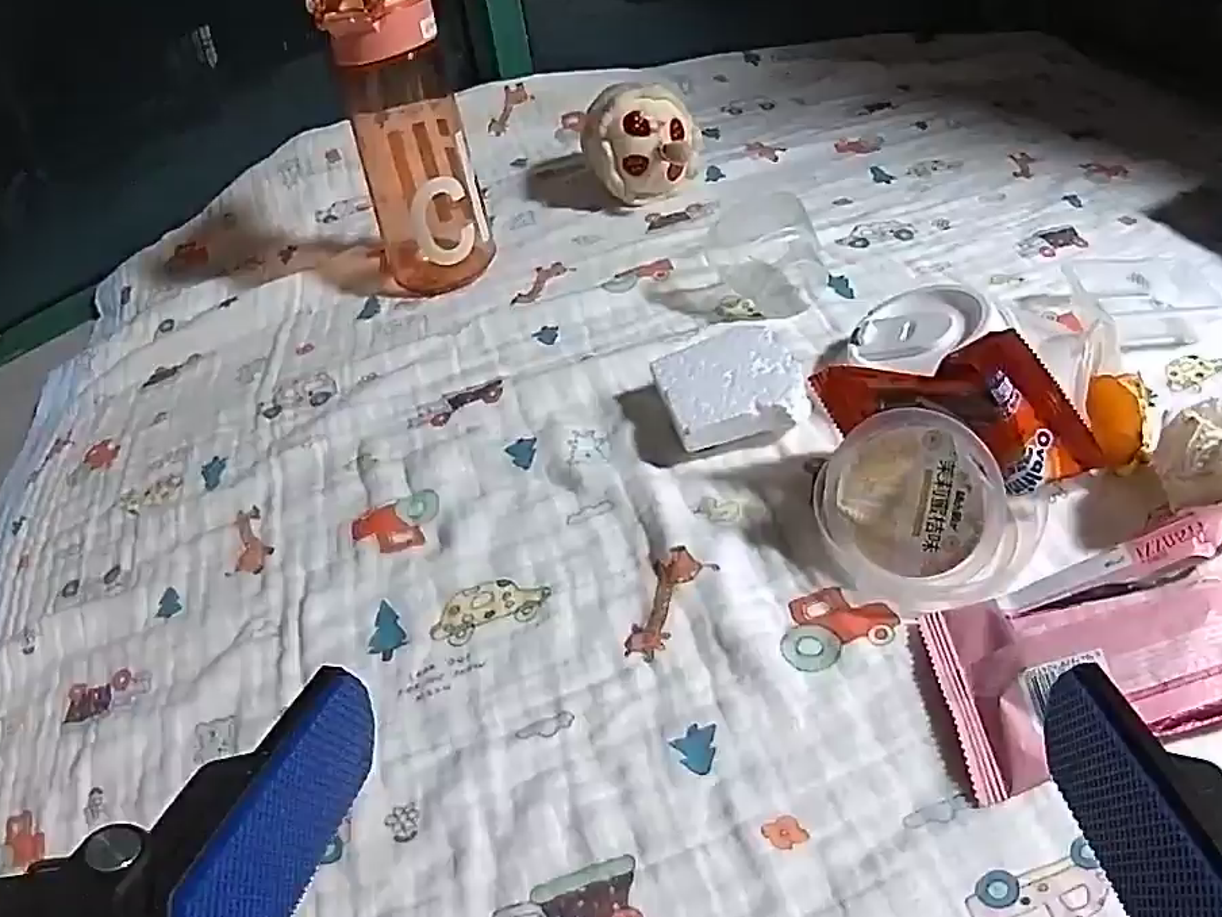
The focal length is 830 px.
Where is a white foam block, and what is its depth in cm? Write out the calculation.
Pixel: (730, 383)
Edges: (671, 418), (799, 358)
Size in the image = √((799 - 671)² + (418 - 358)²) = 141 px
Actual size ≈ 6.6 cm
Distance from the camera = focal length × actual size / size in the image = 830 × 6.6 / 141 = 38.9 cm
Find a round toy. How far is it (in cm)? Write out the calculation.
Pixel: (640, 133)
Edges: (584, 155), (695, 127)
Size in the image = √((695 - 584)² + (155 - 127)²) = 114 px
Actual size ≈ 8.2 cm
Distance from the camera = focal length × actual size / size in the image = 830 × 8.2 / 114 = 59.7 cm
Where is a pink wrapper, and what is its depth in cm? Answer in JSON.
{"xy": [1188, 652], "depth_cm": 24.3}
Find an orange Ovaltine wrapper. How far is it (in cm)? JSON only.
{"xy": [992, 383], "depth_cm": 28.1}
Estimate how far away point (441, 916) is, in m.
0.23
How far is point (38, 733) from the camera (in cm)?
28.1
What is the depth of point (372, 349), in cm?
48.8
